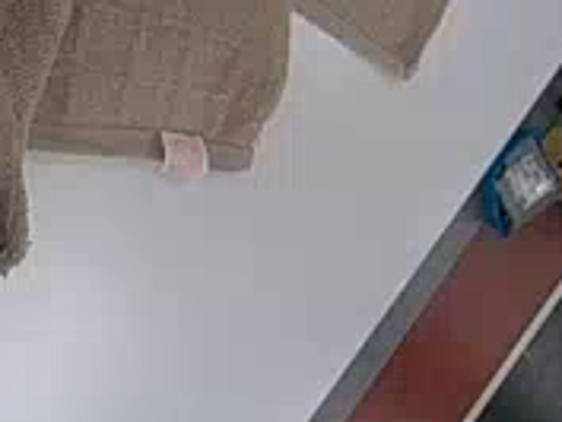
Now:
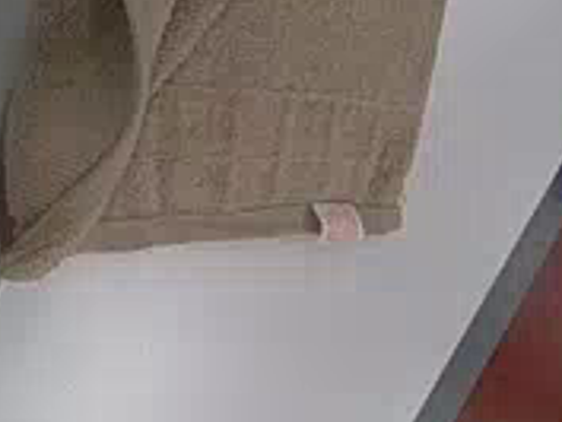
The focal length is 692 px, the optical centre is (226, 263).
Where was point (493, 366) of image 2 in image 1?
[391, 365]
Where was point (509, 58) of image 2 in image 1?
[393, 165]
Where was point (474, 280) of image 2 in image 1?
[350, 336]
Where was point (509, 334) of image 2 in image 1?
[408, 338]
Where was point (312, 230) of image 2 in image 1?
moved
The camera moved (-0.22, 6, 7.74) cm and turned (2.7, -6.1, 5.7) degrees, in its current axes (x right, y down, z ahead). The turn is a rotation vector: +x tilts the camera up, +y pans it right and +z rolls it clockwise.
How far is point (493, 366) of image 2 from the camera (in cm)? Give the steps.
Match in image 1: (391, 365)
Lens distortion: small
Without the rotation = (391, 365) rotated by (-2.7, 6.1, -5.7) degrees = (484, 381)
Parallax in y = 381 - 366 = 15 px
Pixels from centre = 381 - 263 = 118 px
Depth = (focal length * move down - pixels from centre * move ahead) / parallax = (692 * 6 - 118 * 7.74) / 15 = (4152 - 913.32) / 15 = 3238.68 / 15 = 215.9 cm
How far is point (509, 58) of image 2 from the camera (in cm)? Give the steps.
Match in image 1: (393, 165)
Lens distortion: small
Without the rotation = (393, 165) rotated by (-2.7, 6.1, -5.7) degrees = (463, 175)
Parallax in y = 175 - 58 = 117 px
Pixels from centre = 175 - 263 = -88 px
Depth = (focal length * move down - pixels from centre * move ahead) / parallax = (692 * 6 - (-88) * 7.74) / 117 = (4152 - (-681.12)) / 117 = 4833.12 / 117 = 41.3 cm
